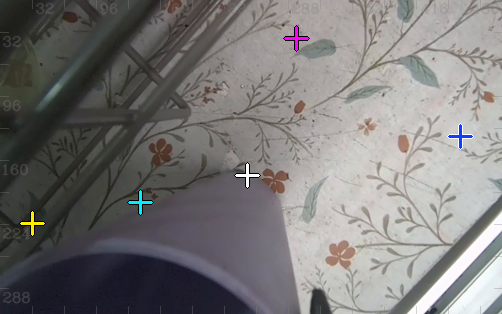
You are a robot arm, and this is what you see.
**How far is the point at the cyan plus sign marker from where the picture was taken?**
About 208 millimeters from the camera.

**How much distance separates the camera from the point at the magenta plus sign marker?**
It's 180 millimeters away.

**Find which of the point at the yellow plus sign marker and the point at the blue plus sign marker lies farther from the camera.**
The point at the yellow plus sign marker lies farther out.

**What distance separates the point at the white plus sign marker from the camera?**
192 millimeters, roughly.

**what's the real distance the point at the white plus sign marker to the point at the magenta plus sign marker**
I get 86 millimeters.

